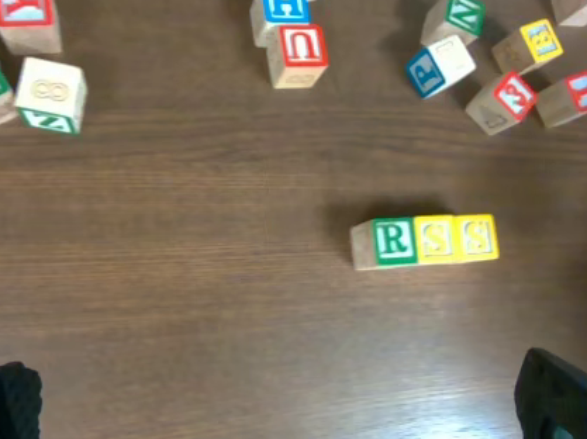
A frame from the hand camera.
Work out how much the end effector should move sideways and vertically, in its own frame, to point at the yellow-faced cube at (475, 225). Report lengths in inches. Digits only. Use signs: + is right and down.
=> 5.6, 2.4
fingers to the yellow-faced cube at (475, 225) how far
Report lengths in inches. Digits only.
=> 10.0
